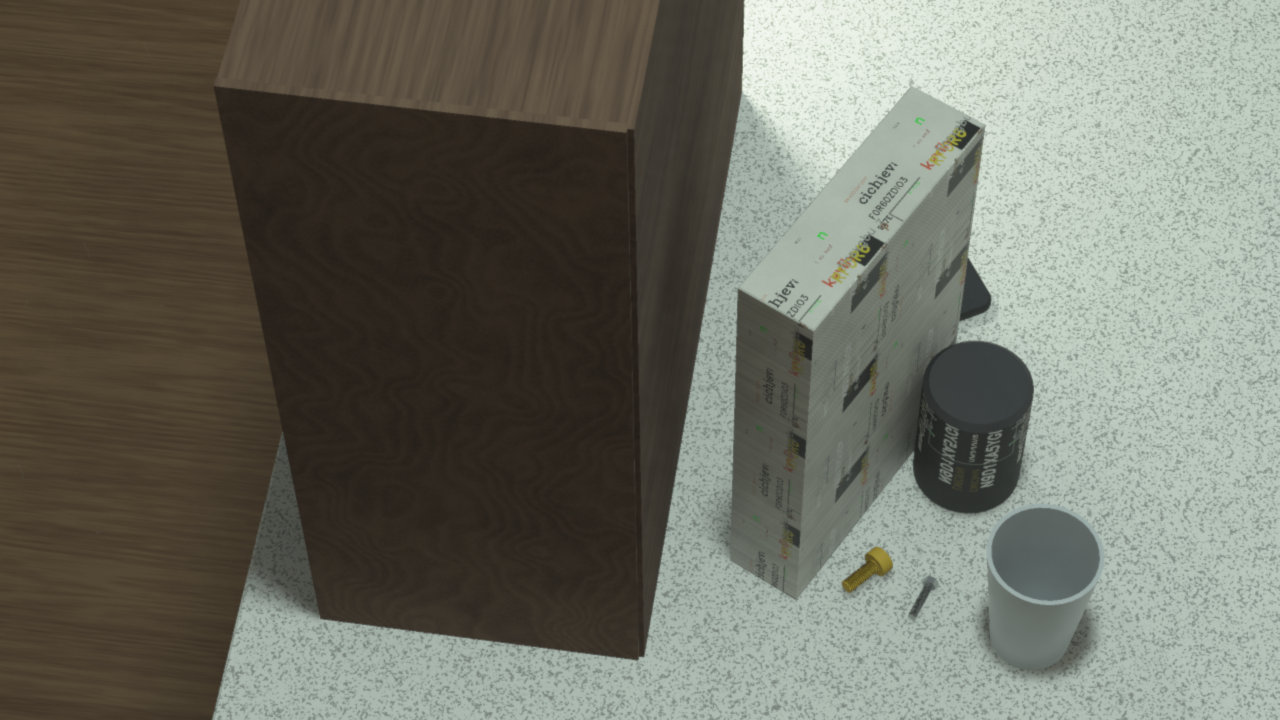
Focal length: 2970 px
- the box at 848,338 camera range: 6.0 feet
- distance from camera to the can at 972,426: 6.4 feet
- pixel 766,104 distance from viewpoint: 7.4 feet
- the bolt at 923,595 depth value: 6.6 feet
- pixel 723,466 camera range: 6.8 feet
